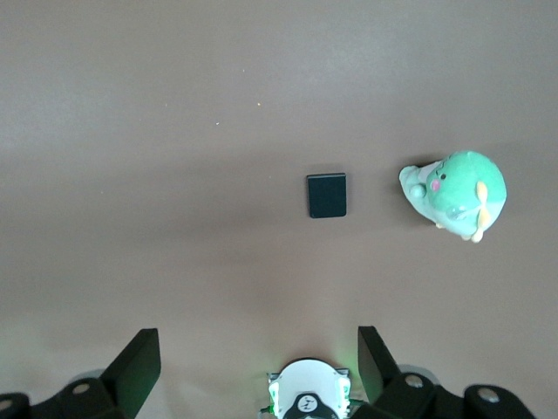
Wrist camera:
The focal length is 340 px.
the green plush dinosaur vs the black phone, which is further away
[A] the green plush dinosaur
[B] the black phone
B

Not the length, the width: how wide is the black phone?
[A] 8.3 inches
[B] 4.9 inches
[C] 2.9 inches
C

